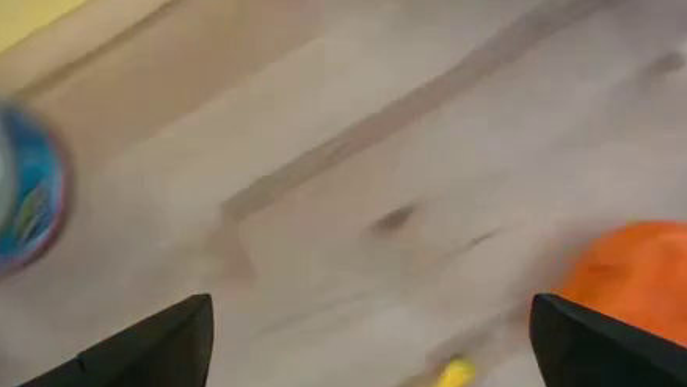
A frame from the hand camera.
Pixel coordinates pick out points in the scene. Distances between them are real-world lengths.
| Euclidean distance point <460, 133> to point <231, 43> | 4.5 in |
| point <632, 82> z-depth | 9.5 in |
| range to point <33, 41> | 9.4 in |
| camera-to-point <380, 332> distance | 9.2 in |
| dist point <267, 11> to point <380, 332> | 6.3 in |
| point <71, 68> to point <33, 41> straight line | 0.9 in |
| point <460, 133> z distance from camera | 9.4 in |
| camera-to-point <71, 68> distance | 9.4 in |
